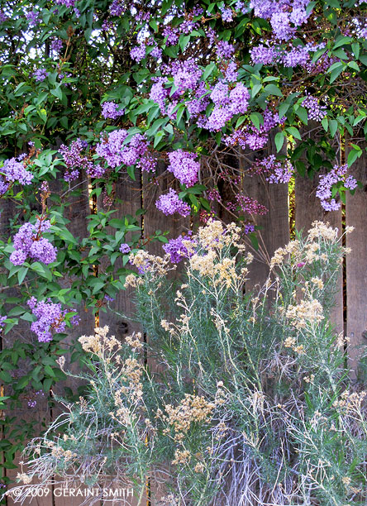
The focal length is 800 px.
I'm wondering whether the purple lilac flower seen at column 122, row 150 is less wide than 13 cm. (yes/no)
Yes

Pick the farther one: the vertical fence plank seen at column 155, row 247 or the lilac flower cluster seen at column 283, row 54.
The vertical fence plank

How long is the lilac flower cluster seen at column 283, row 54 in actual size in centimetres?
17 cm

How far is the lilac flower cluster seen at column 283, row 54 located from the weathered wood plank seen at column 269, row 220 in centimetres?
59 cm

